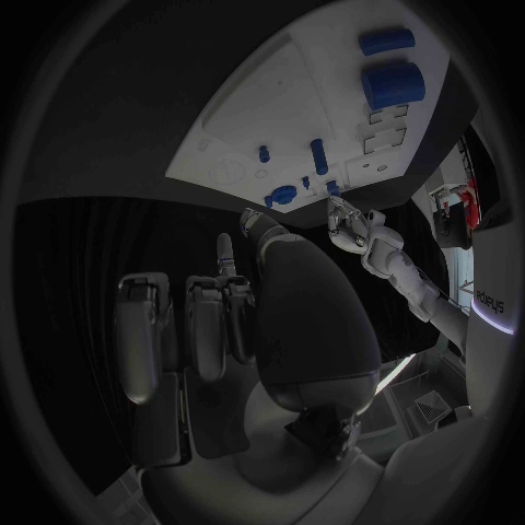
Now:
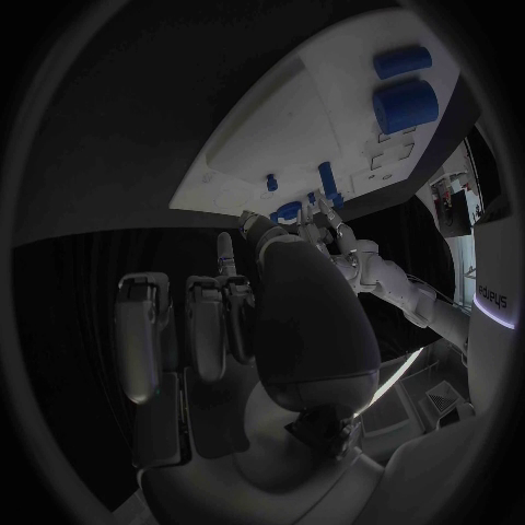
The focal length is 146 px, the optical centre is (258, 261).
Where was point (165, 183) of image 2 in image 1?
[163, 149]
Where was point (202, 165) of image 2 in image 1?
[198, 130]
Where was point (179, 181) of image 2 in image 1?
[177, 148]
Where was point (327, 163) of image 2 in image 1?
[319, 140]
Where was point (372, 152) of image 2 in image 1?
[364, 135]
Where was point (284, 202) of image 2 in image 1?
[279, 185]
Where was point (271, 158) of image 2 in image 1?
[264, 128]
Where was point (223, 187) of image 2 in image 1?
[218, 158]
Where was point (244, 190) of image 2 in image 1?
[238, 165]
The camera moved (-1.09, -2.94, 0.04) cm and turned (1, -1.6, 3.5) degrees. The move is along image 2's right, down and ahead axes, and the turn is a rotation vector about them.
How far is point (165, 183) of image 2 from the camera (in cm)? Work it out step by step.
Same point in image 1: (163, 149)
Lens distortion: too large to triangulate
Depth ≈ 15.2 cm
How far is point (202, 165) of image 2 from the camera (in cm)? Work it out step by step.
Same point in image 1: (198, 130)
Lens distortion: too large to triangulate
Depth ≈ 13.9 cm
